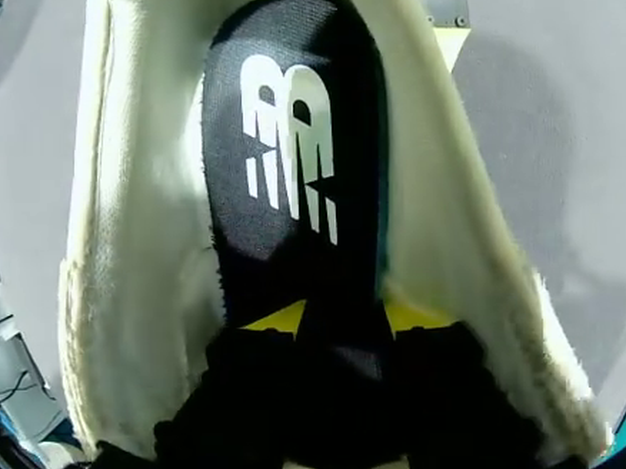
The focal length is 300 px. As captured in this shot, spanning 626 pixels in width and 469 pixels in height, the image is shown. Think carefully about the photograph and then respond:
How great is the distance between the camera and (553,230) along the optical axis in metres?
0.12

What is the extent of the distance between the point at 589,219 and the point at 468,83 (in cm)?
10.4

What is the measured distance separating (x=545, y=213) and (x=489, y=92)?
6.7 cm

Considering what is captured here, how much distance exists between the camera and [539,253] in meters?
0.12

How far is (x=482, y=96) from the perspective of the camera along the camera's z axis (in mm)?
111

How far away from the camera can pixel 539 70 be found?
0.10 meters

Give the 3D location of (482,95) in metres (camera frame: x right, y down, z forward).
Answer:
(0.076, -0.061, 0.110)

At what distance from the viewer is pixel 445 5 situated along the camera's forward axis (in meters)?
0.07

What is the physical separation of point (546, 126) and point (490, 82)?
1.48 inches

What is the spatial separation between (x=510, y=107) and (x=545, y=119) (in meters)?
0.02

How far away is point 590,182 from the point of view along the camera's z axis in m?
0.11

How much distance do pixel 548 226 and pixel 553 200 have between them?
0.044 feet

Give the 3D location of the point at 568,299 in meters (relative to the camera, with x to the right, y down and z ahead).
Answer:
(0.143, 0.045, 0.126)

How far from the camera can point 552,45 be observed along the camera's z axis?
3.82 inches

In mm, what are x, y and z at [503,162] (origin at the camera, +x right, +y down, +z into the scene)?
(87, -31, 116)

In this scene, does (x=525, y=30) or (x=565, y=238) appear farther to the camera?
(x=565, y=238)

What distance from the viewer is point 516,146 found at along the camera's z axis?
0.11 m

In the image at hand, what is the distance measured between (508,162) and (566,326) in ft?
0.37

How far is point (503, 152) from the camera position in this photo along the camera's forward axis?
115 mm
